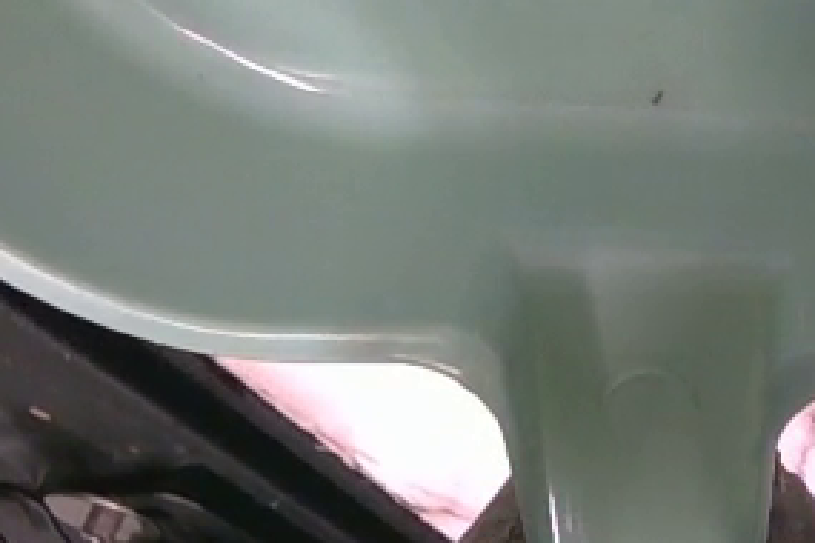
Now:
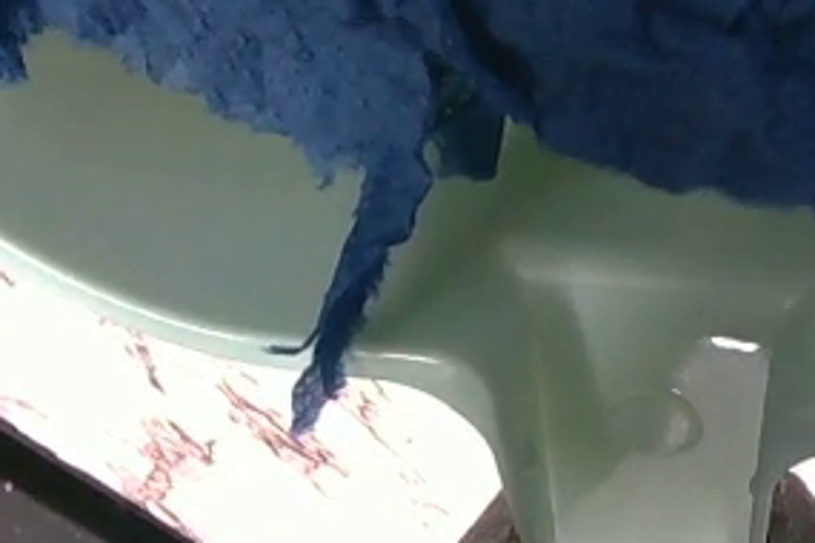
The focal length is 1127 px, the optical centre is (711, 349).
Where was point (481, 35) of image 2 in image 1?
moved
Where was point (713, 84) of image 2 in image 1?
moved
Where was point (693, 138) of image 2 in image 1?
moved
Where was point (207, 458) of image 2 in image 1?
hidden
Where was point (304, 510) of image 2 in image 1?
hidden
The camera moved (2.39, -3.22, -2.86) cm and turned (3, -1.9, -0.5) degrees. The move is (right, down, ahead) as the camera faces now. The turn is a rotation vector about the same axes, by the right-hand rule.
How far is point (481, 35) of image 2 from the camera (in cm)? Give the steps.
Same point in image 1: it moved, so can't triangulate
Estimated depth: about 8.4 cm
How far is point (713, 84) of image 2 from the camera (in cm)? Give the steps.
Same point in image 1: it moved, so can't triangulate
Estimated depth: about 8.8 cm
